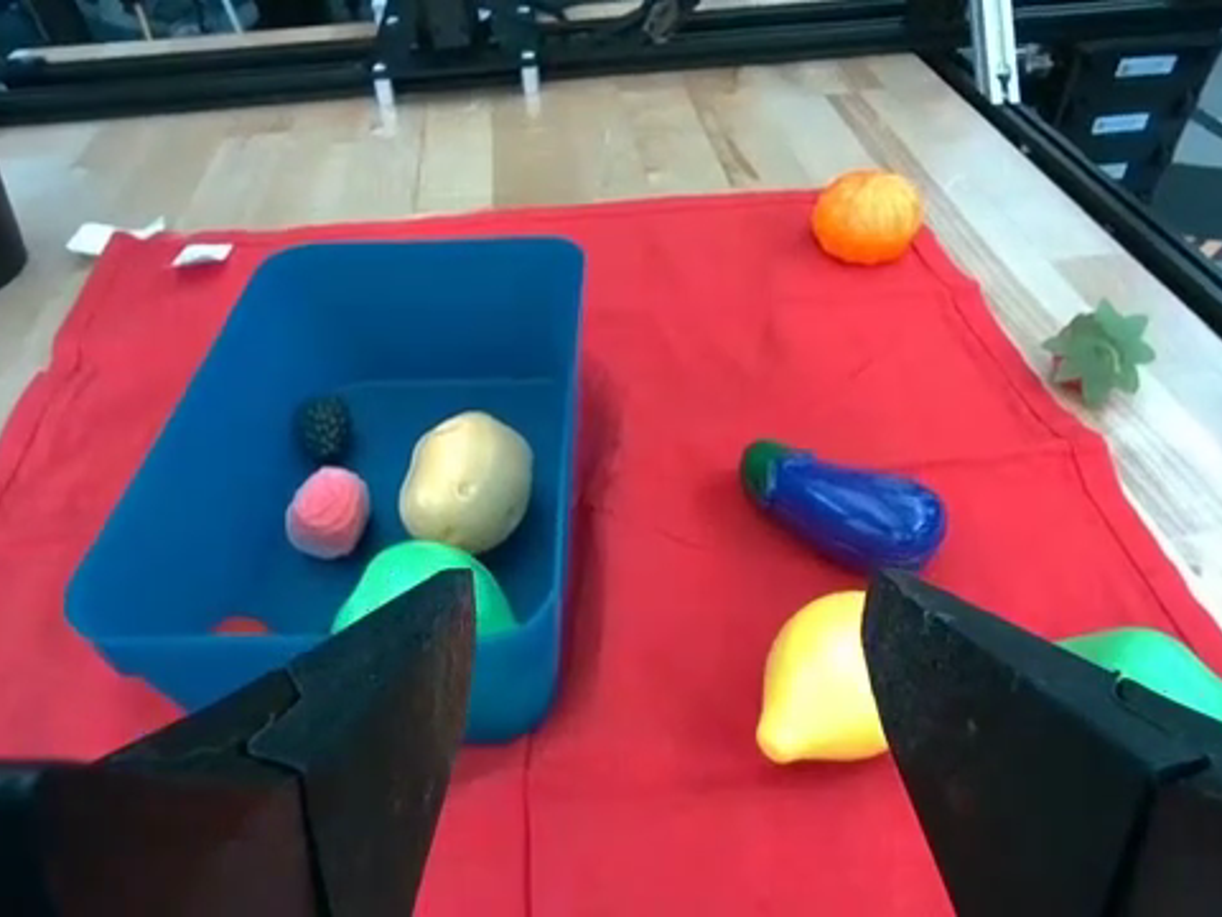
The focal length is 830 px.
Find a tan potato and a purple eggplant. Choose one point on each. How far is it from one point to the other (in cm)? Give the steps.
Tan potato: at (467, 487), depth ≈ 27.1 cm
Purple eggplant: at (861, 513), depth ≈ 26.7 cm
Difference in the image plane ≈ 12.9 cm
Depth difference = 27.1 - 26.7 = 0.4 cm
Straight-line distance = √(difference in the image plane² + depth difference²) = √(12.9² + 0.4²) = 12.9 cm
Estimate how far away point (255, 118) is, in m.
0.593
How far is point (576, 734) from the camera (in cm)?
24.2
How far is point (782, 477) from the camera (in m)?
0.283
